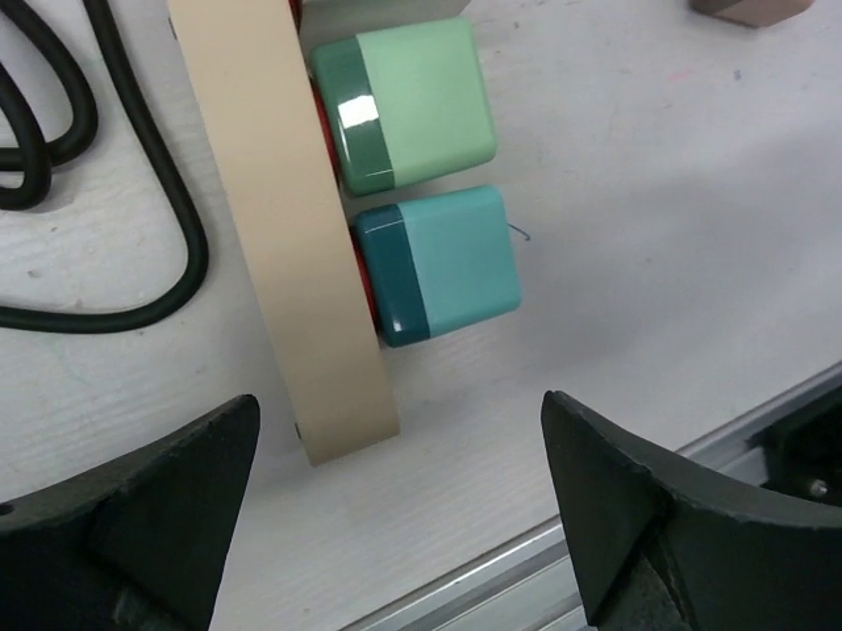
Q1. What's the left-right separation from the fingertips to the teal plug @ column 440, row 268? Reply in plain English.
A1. 11 millimetres to the right to line up with the teal plug @ column 440, row 268.

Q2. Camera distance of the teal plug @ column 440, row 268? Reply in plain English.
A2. Looks like 149 millimetres.

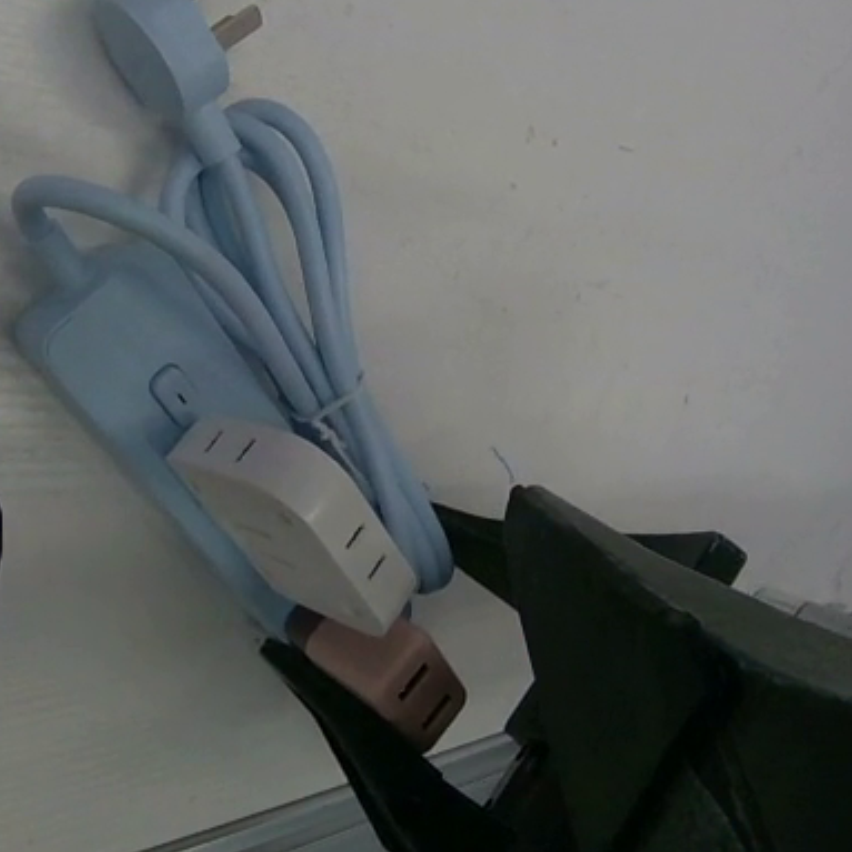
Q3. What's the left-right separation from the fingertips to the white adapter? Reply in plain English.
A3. 3 millimetres to the right to line up with the white adapter.

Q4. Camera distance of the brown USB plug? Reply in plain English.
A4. Looks like 244 millimetres.

